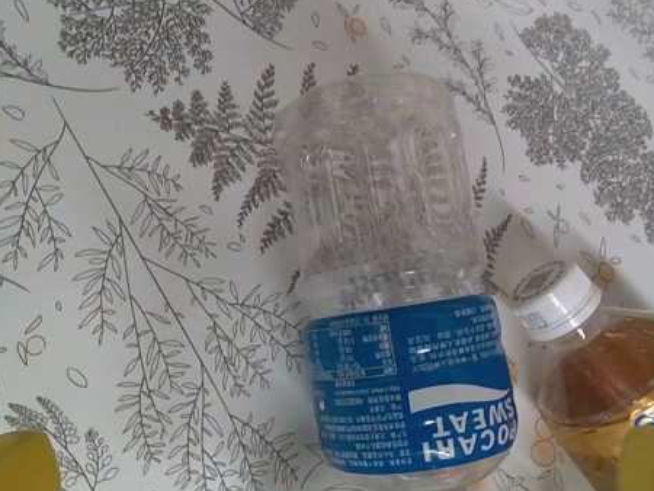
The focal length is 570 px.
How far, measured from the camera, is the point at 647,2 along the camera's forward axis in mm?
324

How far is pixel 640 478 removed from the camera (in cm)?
8.8

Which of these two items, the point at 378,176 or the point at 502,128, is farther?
the point at 502,128

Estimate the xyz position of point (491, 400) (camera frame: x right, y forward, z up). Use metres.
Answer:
(0.047, 0.161, -0.044)

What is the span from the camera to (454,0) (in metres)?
0.271

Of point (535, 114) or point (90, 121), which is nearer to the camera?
point (90, 121)

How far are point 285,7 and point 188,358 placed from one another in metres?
0.148

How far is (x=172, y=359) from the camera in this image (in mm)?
193

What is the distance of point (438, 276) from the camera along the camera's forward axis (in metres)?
0.169

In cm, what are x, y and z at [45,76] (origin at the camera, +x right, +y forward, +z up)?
(-9.8, 19.7, 5.9)

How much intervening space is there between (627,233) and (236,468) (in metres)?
0.217

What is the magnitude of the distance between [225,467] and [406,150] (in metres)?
0.122

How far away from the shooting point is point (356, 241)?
171mm

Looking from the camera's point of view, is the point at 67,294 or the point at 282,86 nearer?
the point at 67,294

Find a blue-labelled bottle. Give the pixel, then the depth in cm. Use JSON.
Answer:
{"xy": [401, 379], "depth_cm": 15.6}

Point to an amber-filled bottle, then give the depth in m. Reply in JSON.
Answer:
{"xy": [614, 387], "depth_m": 0.196}

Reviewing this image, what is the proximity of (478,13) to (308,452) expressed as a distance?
21.6cm

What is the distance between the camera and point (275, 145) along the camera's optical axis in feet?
0.727

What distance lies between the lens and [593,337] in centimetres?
20.3
